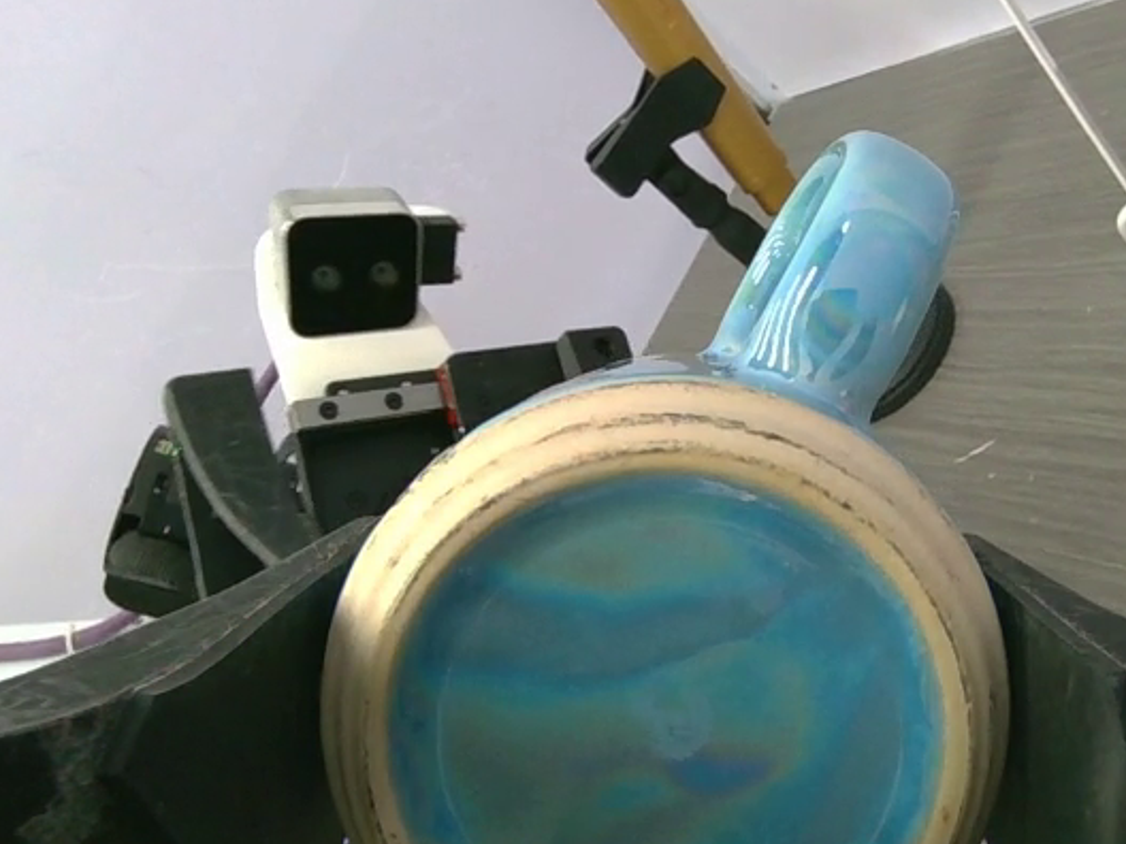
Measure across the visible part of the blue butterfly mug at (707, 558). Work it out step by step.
True size: about 6.8 cm
Edges: (341, 596), (958, 532)
Apparent size = sqrt((958 - 341)^2 + (596 - 532)^2) = 620 px
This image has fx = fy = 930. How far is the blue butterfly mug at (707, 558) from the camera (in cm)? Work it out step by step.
Depth = focal length * true size / apparent size = 930 * 6.8 / 620 = 10.2 cm
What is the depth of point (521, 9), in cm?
82.7
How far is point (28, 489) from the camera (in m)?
0.69
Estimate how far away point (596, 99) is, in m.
0.88
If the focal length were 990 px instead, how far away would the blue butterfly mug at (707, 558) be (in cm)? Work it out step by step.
Depth = focal length * true size / apparent size = 990 * 6.8 / 620 = 10.9 cm
